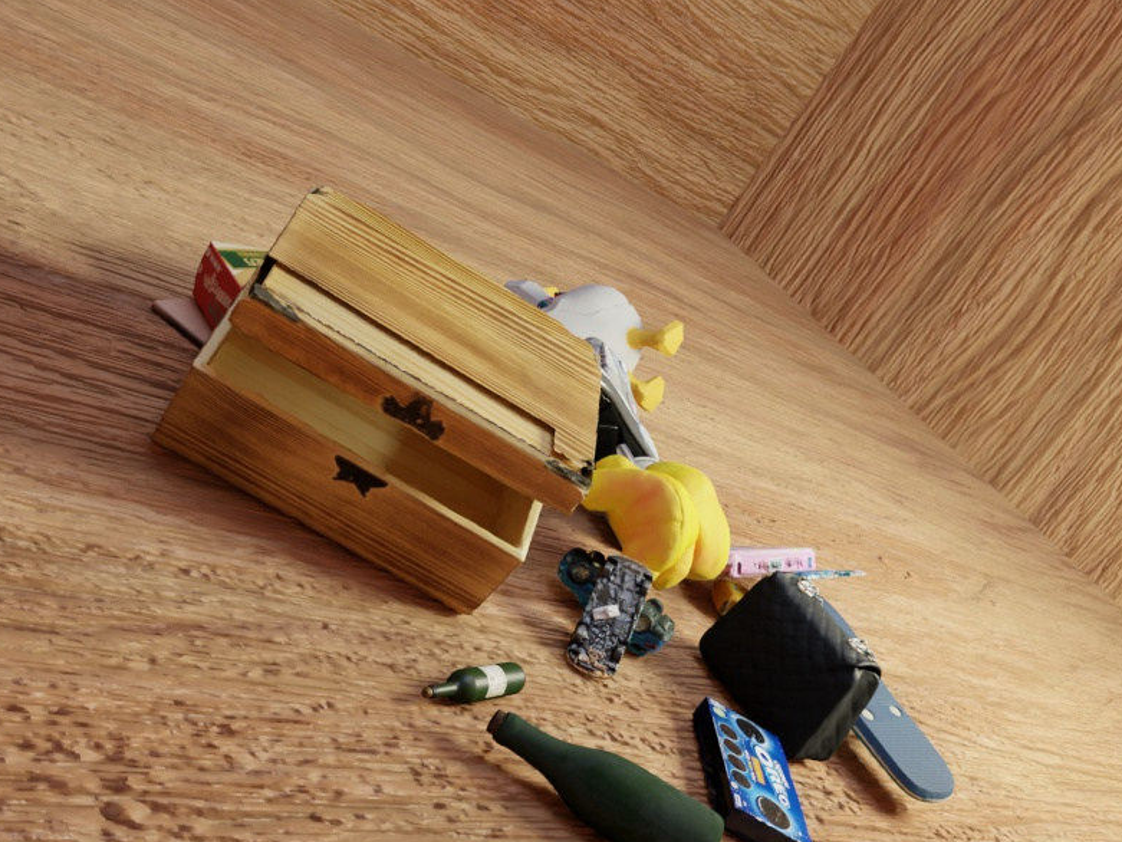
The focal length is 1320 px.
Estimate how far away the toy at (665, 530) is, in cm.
121.5
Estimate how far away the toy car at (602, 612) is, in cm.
110.9
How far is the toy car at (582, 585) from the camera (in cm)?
116.8
